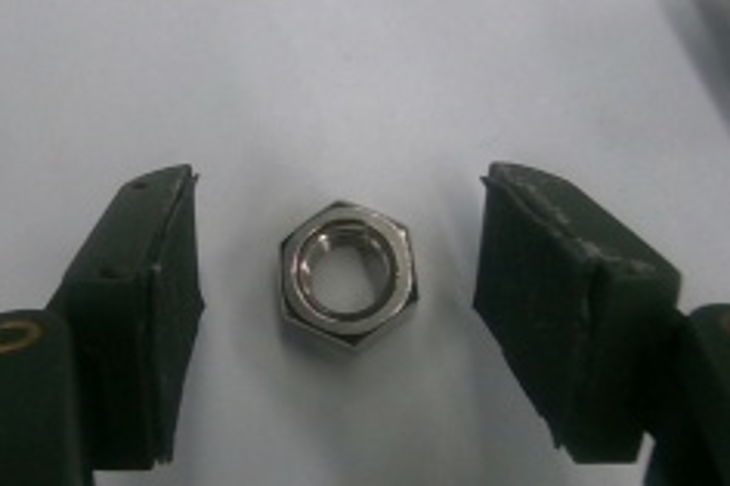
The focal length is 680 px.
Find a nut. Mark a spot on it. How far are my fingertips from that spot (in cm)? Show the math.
Where the fingertips would meet: pixel (346, 277), depth ≈ 11.2 cm
Nut: pixel (344, 227), depth ≈ 10.4 cm
Ahead = object depth - fingertip depth = 10.4 - 11.2 = -0.8 cm
Right of the fingertips ≈ -0.1 cm
Down from the fingertips ≈ -0.8 cm
Straight-line distance = sqrt(ahead^2 + right^2 + down^2) = sqrt((-0.8)^2 + (-0.1)^2 + (-0.8)^2) = 1.1 cm
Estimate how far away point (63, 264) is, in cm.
12.1
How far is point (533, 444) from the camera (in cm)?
10.4
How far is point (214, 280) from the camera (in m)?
0.117
